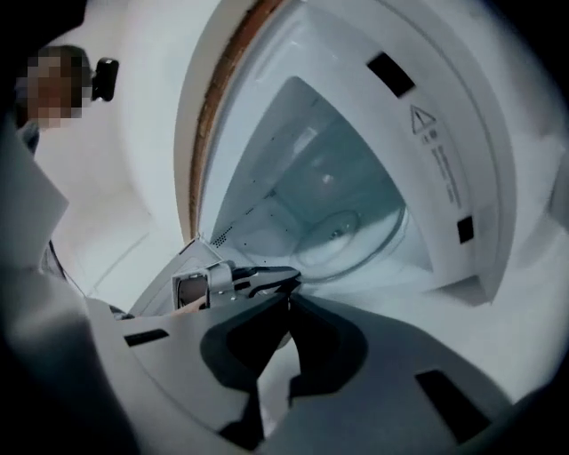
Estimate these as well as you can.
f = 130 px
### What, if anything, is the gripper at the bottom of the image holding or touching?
The gripper does not appear to be holding any object, although its dark jaw tips are close together.

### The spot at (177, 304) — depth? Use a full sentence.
The range from the camera to the spot at (177, 304) is 14.6 centimeters.

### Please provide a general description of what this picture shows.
The picture is a wide-angle view past dark gripper jaws toward the open interior of a white appliance resembling a microwave, which has a round, clear plate-like item inside, while a person with a blurred face appears at the left.

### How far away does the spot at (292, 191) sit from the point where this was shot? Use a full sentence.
As far as I can tell, the spot at (292, 191) is 37.3 centimeters from the camera.

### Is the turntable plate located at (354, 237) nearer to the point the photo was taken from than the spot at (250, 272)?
no

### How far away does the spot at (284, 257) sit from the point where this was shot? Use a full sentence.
Measured from the camera, the spot at (284, 257) is 34.6 centimeters away.

